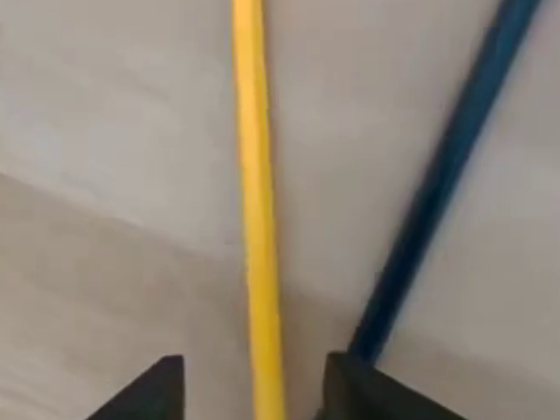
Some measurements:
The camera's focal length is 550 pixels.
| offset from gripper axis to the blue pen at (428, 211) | Right by 4 centimeters / up by 3 centimeters |
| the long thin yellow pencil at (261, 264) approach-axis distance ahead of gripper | 3 centimeters |
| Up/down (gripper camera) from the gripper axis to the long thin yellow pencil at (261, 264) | Up |
